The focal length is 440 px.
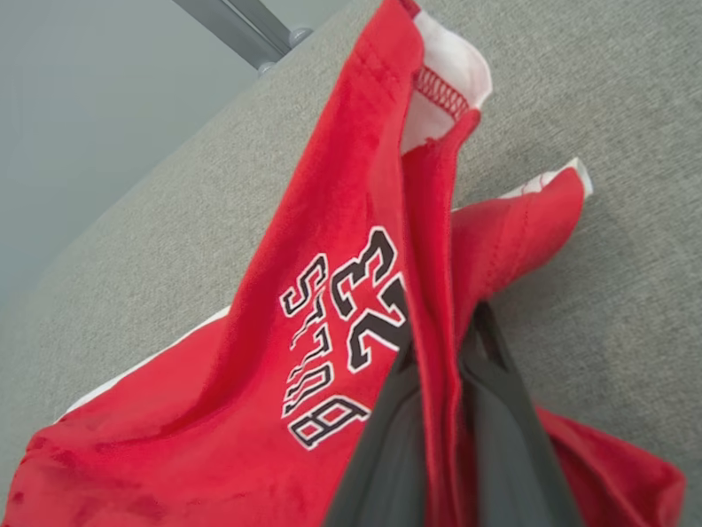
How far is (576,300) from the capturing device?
0.395 feet

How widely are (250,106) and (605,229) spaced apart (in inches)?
7.97

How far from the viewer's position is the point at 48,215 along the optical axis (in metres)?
0.784

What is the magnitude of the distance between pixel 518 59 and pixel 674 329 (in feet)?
0.373

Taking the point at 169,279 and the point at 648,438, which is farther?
the point at 169,279

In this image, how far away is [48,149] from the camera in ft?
2.257

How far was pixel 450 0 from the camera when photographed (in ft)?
0.626

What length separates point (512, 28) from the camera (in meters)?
0.166

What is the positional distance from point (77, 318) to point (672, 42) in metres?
0.328

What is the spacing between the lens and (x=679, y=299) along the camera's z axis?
105mm

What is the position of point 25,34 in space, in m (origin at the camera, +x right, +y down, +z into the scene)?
(-0.369, -0.262, 0.558)

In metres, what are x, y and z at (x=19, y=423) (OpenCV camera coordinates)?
(-0.197, 0.097, 0.294)

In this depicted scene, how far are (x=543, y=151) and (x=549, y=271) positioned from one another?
0.142 feet

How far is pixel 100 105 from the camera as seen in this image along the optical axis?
646 millimetres

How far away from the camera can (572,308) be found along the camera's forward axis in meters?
0.121

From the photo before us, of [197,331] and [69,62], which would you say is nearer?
[197,331]

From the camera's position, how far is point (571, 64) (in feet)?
0.477

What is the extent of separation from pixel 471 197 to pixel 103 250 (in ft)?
0.795

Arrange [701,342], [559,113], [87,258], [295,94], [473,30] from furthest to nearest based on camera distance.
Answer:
[87,258], [295,94], [473,30], [559,113], [701,342]

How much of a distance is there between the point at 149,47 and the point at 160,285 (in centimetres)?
47.2

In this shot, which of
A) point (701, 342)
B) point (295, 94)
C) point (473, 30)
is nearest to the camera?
point (701, 342)

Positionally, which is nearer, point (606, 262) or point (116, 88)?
point (606, 262)

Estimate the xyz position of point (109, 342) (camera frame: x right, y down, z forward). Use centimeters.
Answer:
(-12.6, 4.2, 25.7)
